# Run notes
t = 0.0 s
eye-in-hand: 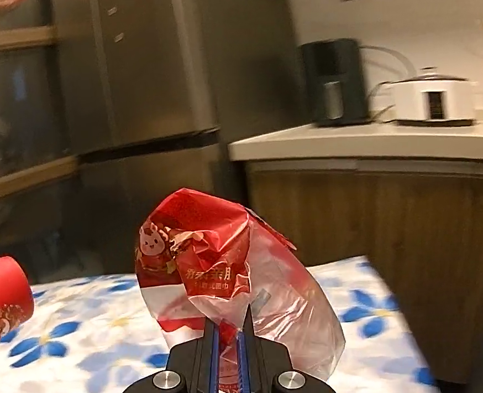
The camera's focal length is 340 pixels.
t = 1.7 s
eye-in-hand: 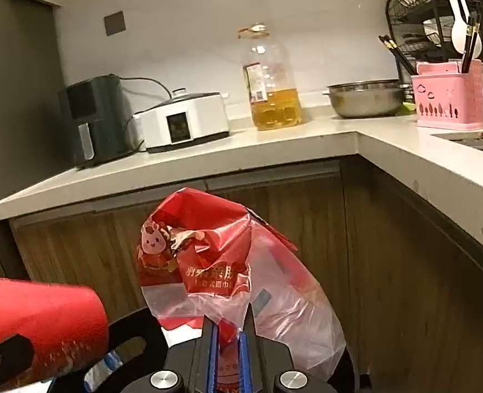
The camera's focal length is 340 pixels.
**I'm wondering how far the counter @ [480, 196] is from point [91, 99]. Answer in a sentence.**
They're about 1.119 metres apart.

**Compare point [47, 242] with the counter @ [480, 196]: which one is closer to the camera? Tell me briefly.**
The counter @ [480, 196].

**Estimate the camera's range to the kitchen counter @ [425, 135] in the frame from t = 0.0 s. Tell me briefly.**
Around 0.641 metres.

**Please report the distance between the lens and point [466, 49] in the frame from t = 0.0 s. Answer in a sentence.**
Point [466, 49] in the frame from t = 0.0 s sits about 0.929 metres away.

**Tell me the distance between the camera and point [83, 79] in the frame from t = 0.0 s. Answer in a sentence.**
Its depth is about 1.074 metres.

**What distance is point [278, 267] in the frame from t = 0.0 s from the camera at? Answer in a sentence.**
That's 0.140 metres.

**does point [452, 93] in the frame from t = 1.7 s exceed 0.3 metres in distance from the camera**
Yes.

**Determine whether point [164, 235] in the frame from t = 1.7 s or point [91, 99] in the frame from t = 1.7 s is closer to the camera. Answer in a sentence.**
I'd say point [164, 235] in the frame from t = 1.7 s.

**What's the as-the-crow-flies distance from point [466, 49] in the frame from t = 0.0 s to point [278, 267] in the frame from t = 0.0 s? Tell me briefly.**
Around 1.262 metres.

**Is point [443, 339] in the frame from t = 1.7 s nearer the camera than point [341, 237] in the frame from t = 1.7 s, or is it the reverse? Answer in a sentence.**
Point [443, 339] in the frame from t = 1.7 s is in front.

